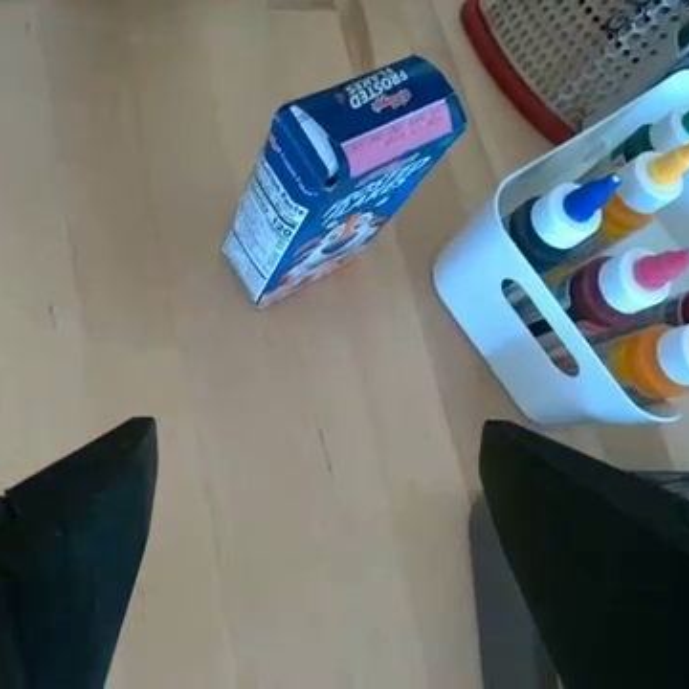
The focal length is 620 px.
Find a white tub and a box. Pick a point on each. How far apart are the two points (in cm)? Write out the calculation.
White tub: at (510, 355), depth ≈ 34.0 cm
Box: at (341, 177), depth ≈ 22.8 cm
Offset in the image plane ≈ 12.5 cm
Depth offset = 34.0 − 22.8 = 11.2 cm
Straight-line distance = √(offset in the image plane² + depth offset²) = √(12.5² + 11.2²) = 16.8 cm
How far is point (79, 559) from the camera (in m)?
0.073
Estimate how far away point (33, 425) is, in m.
0.296
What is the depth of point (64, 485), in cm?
7.7
